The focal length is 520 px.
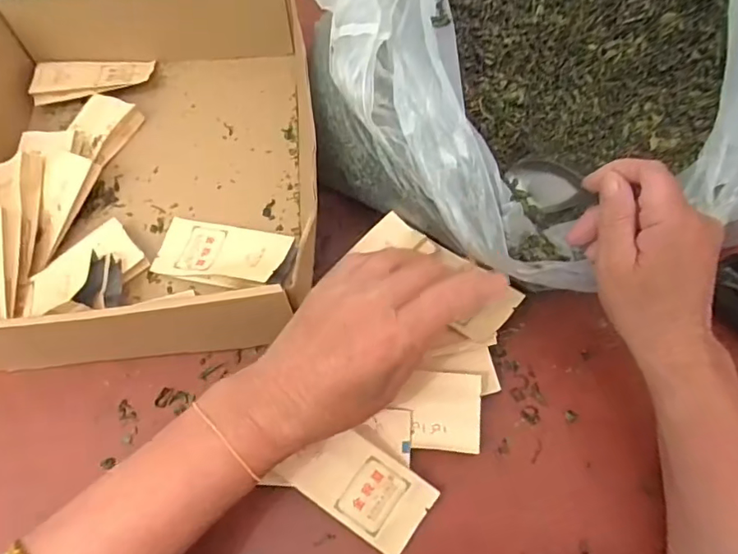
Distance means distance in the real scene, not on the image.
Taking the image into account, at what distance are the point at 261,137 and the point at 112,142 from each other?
132 mm

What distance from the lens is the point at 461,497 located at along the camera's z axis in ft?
1.140

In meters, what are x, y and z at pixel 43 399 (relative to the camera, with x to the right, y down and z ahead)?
(-0.234, 0.088, 0.376)

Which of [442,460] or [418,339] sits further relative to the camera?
[442,460]

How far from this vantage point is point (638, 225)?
12.51 inches

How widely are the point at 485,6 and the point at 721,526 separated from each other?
1.278 ft

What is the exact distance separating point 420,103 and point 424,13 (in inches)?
2.82

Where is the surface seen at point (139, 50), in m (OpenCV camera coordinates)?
(-0.226, -0.222, 0.513)

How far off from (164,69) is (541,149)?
36.9cm

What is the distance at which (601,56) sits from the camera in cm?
42.5

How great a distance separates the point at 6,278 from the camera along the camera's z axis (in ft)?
1.266

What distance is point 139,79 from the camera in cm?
49.0

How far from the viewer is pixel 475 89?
0.417 metres

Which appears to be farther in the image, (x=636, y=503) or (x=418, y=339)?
(x=636, y=503)

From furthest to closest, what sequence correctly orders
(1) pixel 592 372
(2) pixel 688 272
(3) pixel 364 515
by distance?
(1) pixel 592 372 > (3) pixel 364 515 > (2) pixel 688 272

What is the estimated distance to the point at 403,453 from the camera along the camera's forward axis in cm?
34.9

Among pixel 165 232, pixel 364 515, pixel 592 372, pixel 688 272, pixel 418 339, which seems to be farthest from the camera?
pixel 165 232

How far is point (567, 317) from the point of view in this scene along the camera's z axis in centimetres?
40.3

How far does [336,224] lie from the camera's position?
44.2 centimetres

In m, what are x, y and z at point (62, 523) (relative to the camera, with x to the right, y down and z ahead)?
(-0.151, 0.122, 0.259)

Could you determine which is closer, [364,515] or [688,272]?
[688,272]

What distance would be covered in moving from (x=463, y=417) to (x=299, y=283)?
14.2 centimetres

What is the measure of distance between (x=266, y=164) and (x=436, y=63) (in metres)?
0.184
